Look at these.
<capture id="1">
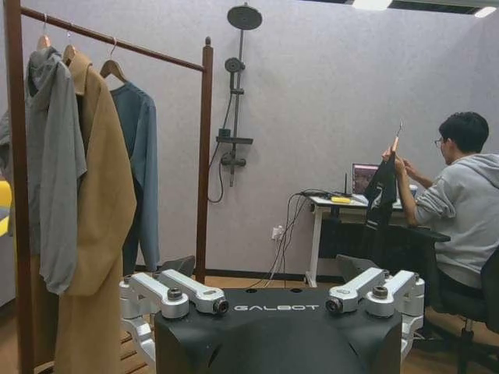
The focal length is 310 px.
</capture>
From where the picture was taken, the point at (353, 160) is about 246 centimetres away.
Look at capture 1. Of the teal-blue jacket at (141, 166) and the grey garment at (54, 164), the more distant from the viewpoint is the teal-blue jacket.
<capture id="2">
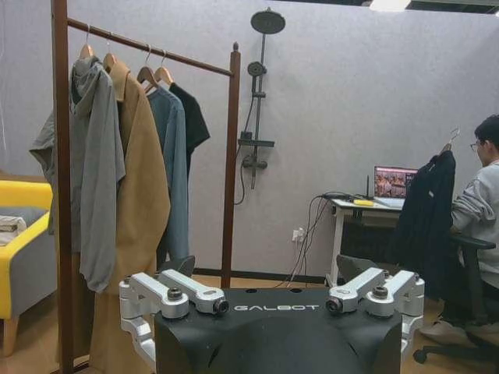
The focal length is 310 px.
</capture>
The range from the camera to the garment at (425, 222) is 152 centimetres.
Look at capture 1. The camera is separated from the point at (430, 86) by 239 centimetres.
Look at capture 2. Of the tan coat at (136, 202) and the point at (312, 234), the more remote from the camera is the point at (312, 234).
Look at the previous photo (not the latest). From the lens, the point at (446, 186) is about 139 centimetres away.
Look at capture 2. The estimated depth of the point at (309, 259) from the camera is 252 centimetres.
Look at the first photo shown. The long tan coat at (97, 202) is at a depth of 92 centimetres.
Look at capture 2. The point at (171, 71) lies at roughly 235 centimetres from the camera.
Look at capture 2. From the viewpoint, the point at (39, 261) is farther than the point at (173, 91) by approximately 45 centimetres.
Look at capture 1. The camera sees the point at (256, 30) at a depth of 232 centimetres.
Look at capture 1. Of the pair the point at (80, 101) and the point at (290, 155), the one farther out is the point at (290, 155).
